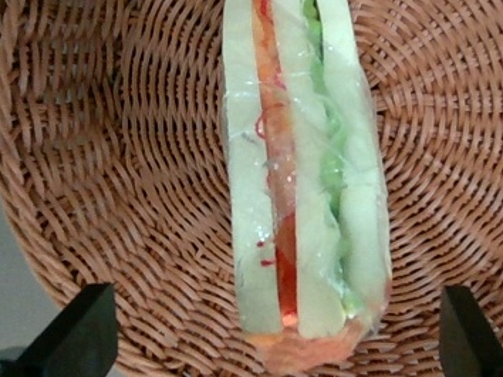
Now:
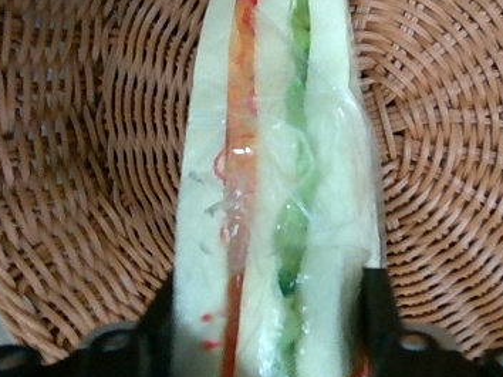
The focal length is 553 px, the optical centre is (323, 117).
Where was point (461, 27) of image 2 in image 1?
[437, 25]
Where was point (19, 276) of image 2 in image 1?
[45, 223]
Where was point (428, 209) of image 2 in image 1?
[402, 179]
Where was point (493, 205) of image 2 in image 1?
[457, 177]
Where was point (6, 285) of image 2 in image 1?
[35, 230]
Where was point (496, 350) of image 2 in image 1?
on the gripper
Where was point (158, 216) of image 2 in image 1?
[165, 179]
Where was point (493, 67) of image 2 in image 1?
[462, 60]
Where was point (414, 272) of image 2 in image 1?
hidden
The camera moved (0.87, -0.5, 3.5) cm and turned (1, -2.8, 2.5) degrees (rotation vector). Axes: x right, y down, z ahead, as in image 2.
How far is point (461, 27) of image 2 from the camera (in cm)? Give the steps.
In image 1: (437, 25)
Lens distortion: small
Without the rotation = (437, 25) rotated by (-1, 2.8, -2.5) degrees = (461, 28)
Disparity in y = 28 - 27 = 1 px, too small to triangulate
Depth by eye ≈ 21.0 cm
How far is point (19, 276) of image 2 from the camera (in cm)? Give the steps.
In image 1: (45, 223)
Lens distortion: small
Without the rotation = (45, 223) rotated by (-1, 2.8, -2.5) degrees = (82, 242)
Disparity in x = 82 - 19 = 63 px
Pixels from centre = 82 - 323 = -241 px
Depth = (focal length × move right - pixels from centre × move ahead) / disparity = (553 × 0.87 - (-241) × 3.5) / 63 = (481.11 - (-843.5)) / 63 = 1324.61 / 63 = 21.0 cm
